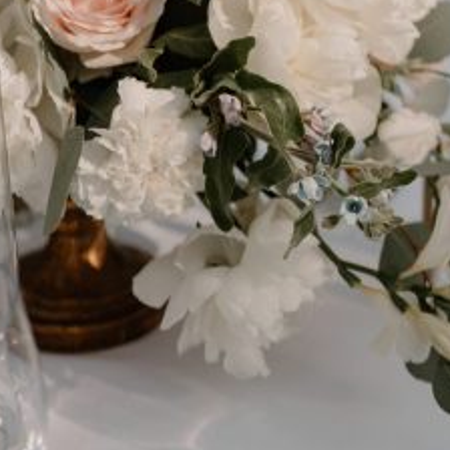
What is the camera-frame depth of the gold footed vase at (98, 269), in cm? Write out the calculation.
Edges: (70, 203), (70, 354)
Physical size across the view: about 11.6 cm
Size in pixels = 354 - 203 = 151 px
Focal length: about 1180 px
Distance = focal length * physical size / size in pixels = 1180 * 11.6 / 151 = 90.6 cm
